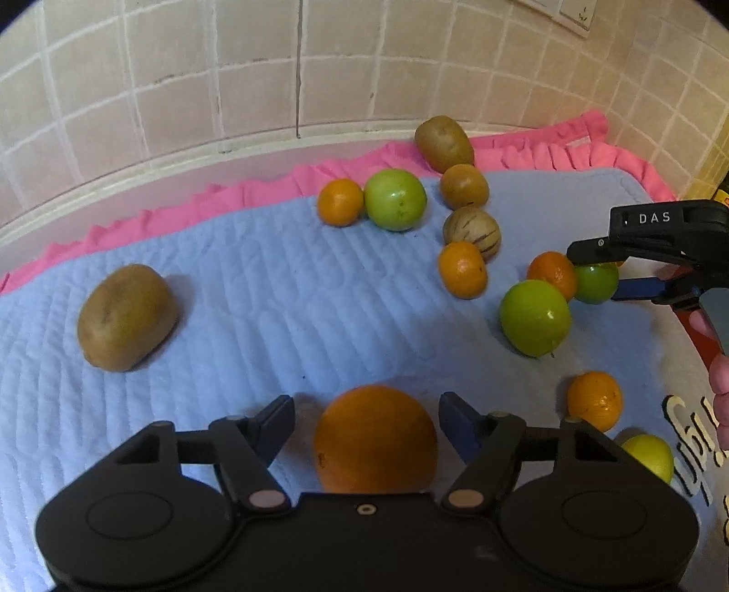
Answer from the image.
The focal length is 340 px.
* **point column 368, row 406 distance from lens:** 13 cm
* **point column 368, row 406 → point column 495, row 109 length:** 41 cm
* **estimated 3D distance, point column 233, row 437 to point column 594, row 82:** 62 cm
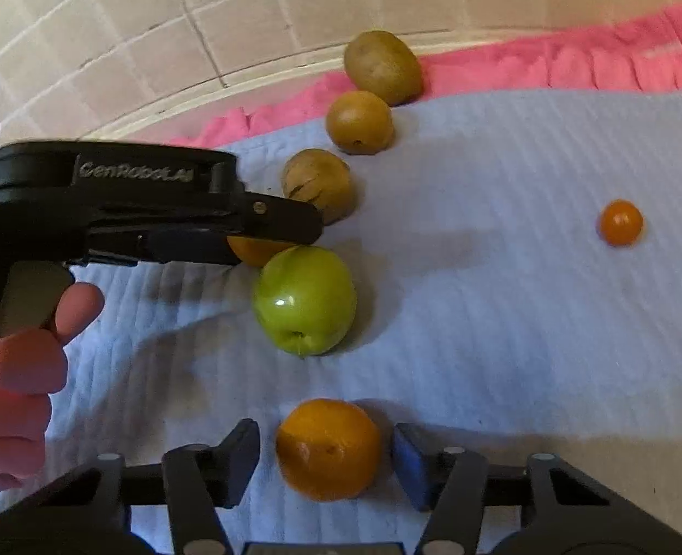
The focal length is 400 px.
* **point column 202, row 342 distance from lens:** 20 cm
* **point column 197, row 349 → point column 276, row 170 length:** 14 cm
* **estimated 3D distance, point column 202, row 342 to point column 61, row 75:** 34 cm
